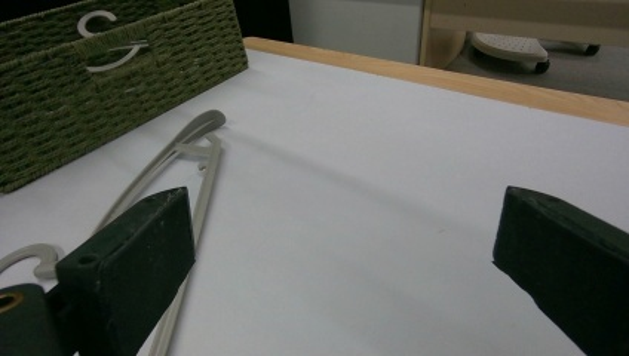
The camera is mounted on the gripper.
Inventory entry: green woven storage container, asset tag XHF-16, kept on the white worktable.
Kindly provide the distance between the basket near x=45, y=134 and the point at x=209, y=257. about 27.1 centimeters
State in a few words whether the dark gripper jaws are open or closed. Open, spread apart
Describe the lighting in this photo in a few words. Dim indoor lighting
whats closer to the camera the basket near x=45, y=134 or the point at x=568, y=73 the basket near x=45, y=134
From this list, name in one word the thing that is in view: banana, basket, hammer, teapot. Basket
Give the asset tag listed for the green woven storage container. XHF-16
